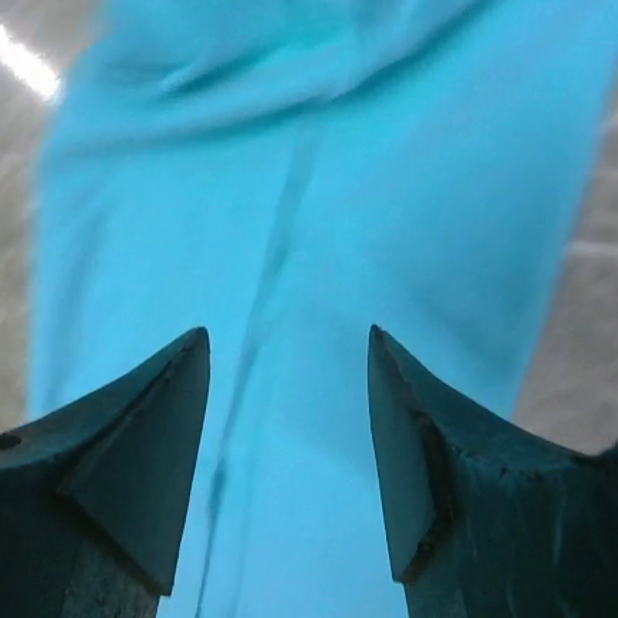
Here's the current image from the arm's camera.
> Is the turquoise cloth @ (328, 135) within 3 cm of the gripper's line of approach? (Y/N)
Y.
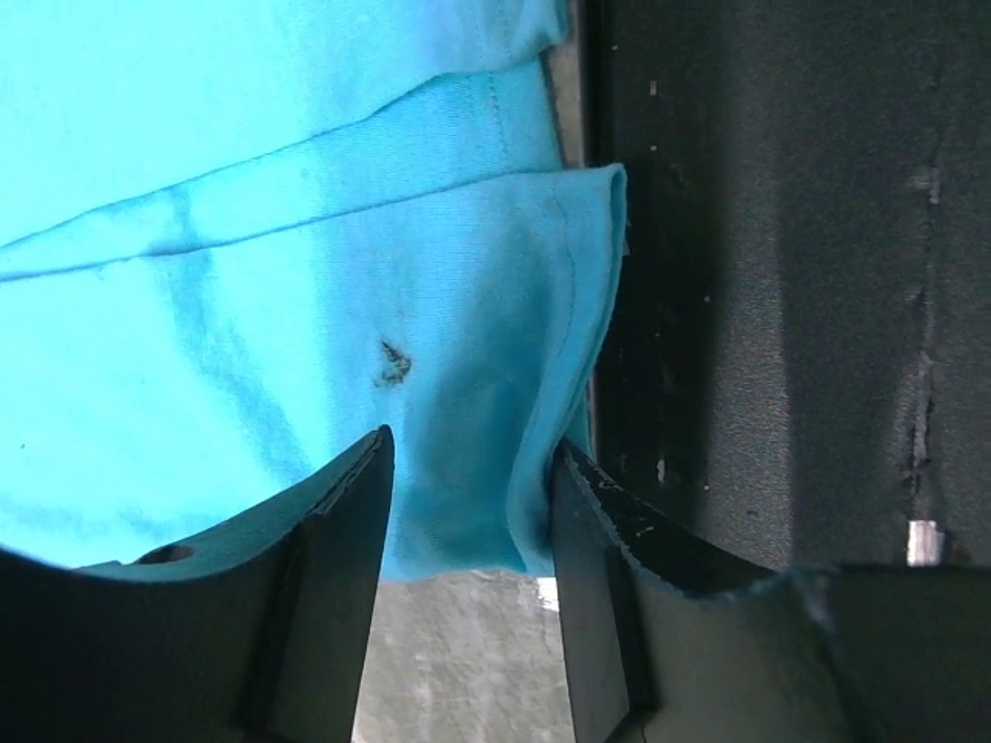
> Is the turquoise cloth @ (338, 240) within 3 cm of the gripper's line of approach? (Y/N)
N.
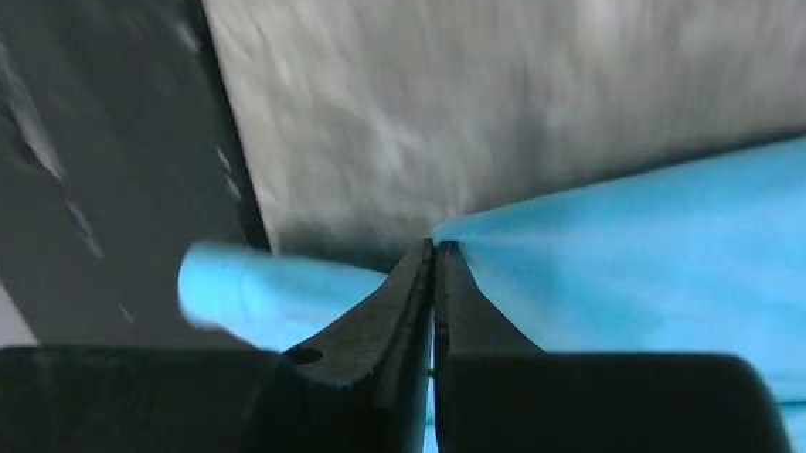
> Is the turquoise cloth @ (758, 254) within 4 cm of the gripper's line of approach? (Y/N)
N.
